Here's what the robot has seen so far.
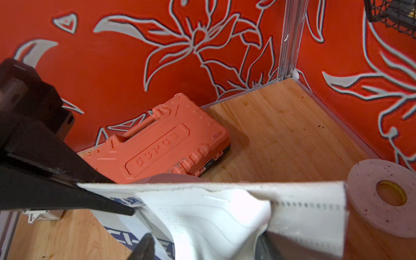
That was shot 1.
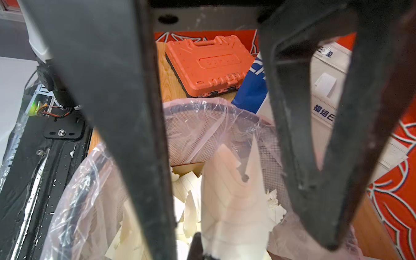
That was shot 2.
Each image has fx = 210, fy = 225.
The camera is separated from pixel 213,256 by 0.078 meters.
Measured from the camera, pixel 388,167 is 0.293 meters away.
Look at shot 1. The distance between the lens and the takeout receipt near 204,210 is 0.095 meters.
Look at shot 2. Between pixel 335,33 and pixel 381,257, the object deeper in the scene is pixel 381,257.
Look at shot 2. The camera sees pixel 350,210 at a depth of 0.054 meters.
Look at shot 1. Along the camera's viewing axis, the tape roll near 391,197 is 0.348 meters out.
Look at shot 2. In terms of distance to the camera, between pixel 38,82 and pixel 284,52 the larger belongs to pixel 38,82.
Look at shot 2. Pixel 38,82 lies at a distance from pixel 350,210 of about 0.607 meters.
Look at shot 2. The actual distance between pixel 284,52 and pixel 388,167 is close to 0.319 meters.
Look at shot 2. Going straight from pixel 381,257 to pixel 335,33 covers 0.638 meters.
